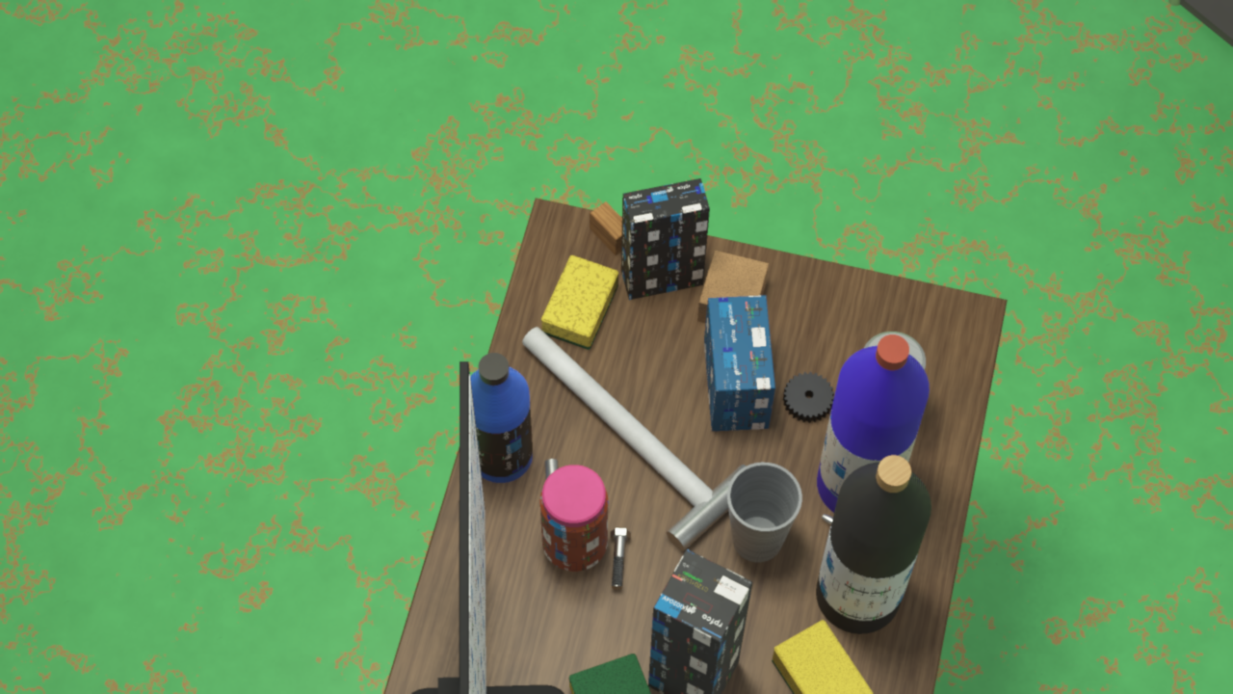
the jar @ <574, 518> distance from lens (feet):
7
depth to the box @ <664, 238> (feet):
8
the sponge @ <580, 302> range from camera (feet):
8
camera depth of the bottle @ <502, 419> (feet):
7
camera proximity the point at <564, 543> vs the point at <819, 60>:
point at <564, 543>
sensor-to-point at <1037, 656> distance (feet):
10
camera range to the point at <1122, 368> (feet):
10
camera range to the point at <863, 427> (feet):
7
